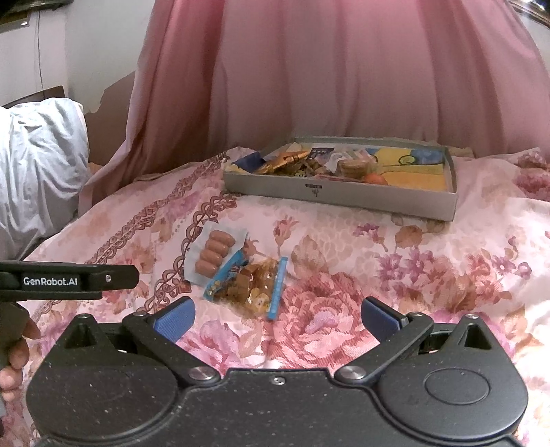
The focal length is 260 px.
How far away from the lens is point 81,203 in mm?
471

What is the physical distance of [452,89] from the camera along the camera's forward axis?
42.6cm

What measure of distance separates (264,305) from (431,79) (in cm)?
57.9

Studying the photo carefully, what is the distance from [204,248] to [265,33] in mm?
517

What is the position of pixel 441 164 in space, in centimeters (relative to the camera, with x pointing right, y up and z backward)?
(30.4, 13.5, -39.4)

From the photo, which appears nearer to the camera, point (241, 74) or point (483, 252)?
point (483, 252)

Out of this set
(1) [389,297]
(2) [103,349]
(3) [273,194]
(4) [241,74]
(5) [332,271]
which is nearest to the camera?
(2) [103,349]

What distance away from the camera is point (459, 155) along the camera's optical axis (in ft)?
1.580

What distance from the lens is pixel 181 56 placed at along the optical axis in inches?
18.30

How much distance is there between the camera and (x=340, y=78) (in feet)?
1.722

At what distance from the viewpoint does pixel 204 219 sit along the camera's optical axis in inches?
14.23

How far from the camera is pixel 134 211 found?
45.9 centimetres

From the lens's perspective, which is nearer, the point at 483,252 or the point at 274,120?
the point at 483,252

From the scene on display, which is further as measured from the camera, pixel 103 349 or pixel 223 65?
pixel 223 65

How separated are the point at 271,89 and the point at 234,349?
1.899ft

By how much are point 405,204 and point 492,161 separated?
0.246 meters

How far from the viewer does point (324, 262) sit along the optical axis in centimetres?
28.6

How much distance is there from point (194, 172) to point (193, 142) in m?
0.173

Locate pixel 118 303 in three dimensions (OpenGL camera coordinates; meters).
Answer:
(-0.207, -0.087, -0.279)

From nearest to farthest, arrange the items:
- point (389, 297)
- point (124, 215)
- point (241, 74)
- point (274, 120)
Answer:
point (389, 297)
point (124, 215)
point (241, 74)
point (274, 120)

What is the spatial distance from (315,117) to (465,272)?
529 mm

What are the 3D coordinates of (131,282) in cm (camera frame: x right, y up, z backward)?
(-10.9, -3.4, -16.6)

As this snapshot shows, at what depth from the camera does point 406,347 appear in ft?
0.209
